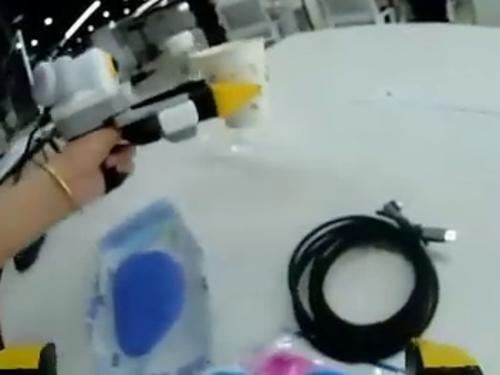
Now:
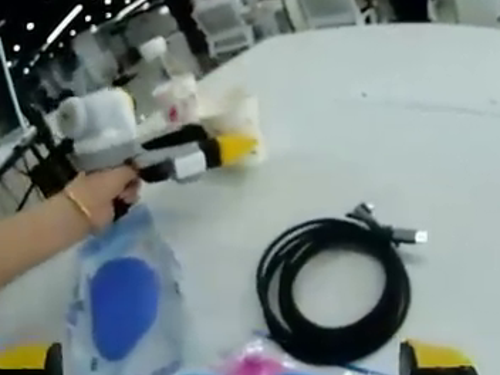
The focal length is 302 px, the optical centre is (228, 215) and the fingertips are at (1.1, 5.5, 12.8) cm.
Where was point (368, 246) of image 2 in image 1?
[398, 244]
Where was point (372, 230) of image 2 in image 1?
[402, 228]
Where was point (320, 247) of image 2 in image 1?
[349, 245]
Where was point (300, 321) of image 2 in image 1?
[331, 318]
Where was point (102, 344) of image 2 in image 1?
[125, 340]
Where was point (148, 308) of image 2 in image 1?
[173, 304]
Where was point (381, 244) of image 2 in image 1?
[411, 242]
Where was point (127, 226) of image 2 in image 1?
[150, 219]
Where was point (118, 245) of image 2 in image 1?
[142, 238]
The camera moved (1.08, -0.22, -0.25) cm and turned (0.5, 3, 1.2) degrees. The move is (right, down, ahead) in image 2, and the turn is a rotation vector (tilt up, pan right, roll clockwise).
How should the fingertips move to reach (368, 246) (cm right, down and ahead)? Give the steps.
In image 1: (398, 244)
Lens distortion: too large to triangulate
Depth: about 20.6 cm
Right of the camera: about 10.4 cm
Down from the camera: about 2.3 cm
Offset = (right, down, depth) - fingertips = (10.4, 2.3, 20.6) - (1.1, 5.5, 12.8) = (9.3, -3.2, 7.8) cm
Between the fingers? no
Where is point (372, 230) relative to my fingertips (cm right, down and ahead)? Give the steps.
In image 1: (402, 228)
Lens distortion: too large to triangulate
Depth: about 20.1 cm
Right of the camera: about 10.5 cm
Down from the camera: about 1.1 cm
Offset = (right, down, depth) - fingertips = (10.5, 1.1, 20.1) - (1.1, 5.5, 12.8) = (9.4, -4.4, 7.3) cm
Between the fingers? no
